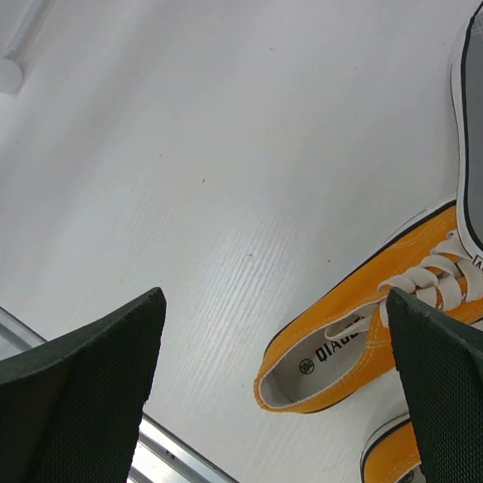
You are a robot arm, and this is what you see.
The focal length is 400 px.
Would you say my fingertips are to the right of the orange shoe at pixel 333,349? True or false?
false
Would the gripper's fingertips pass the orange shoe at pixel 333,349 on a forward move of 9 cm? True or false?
true
